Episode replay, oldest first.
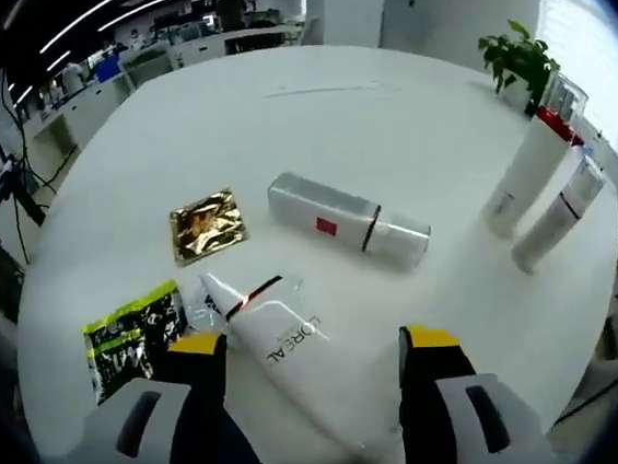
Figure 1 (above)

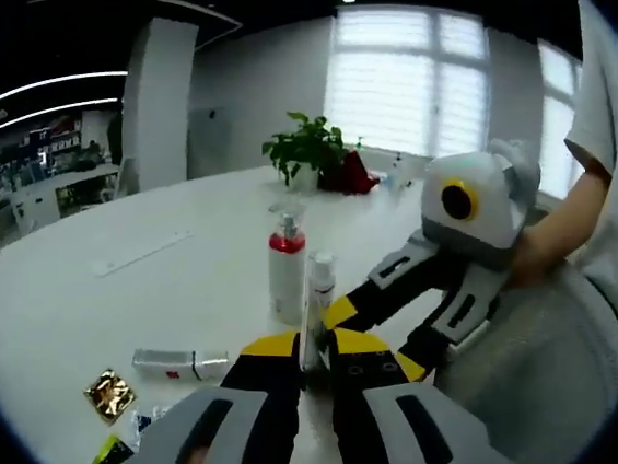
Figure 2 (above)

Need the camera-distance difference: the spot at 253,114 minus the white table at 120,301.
~2420 mm.
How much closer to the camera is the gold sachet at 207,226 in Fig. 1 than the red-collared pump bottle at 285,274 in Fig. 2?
96 mm.
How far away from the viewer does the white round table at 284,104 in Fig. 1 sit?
~326 mm.
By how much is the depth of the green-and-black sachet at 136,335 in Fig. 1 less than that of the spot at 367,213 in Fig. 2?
683 mm.
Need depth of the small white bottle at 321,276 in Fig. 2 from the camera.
~260 mm.
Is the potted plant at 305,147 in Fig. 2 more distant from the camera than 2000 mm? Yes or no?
No.
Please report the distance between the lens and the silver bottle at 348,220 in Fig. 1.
~153 mm.
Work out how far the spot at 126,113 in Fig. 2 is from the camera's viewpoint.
~1964 mm.
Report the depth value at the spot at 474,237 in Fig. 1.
~174 mm.
